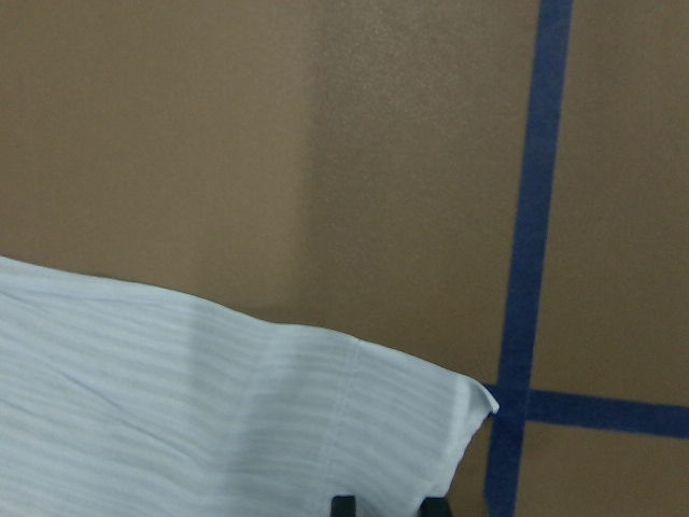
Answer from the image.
Depth of the spot at pixel [71, 173] from the viewer?
a) 10 cm
b) 6 cm
c) 16 cm
d) 3 cm
c) 16 cm
Depth of the spot at pixel [304, 407] from the viewer?
a) 29 cm
b) 15 cm
c) 55 cm
b) 15 cm
Depth of the spot at pixel [100, 36] from the viewer?
a) 2 cm
b) 3 cm
c) 16 cm
d) 7 cm
c) 16 cm
Depth of the spot at pixel [382, 484] from the viewer?
a) 15 cm
b) 10 cm
a) 15 cm
Depth of the spot at pixel [333, 473] from the viewer?
a) 4 cm
b) 10 cm
c) 15 cm
d) 6 cm
c) 15 cm
Depth of the spot at pixel [434, 117] from the viewer?
a) 29 cm
b) 16 cm
b) 16 cm
Range to the spot at pixel [50, 288]?
a) 9 cm
b) 16 cm
b) 16 cm
